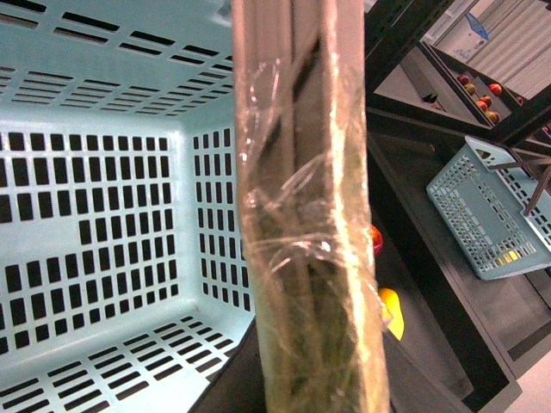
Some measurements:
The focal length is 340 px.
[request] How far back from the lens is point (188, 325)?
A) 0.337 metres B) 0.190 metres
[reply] A)
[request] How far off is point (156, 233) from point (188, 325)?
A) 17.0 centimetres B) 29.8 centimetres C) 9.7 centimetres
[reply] C)
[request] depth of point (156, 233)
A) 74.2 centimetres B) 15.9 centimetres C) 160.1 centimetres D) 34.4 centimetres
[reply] D)
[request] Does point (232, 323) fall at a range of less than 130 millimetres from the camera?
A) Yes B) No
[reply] B)
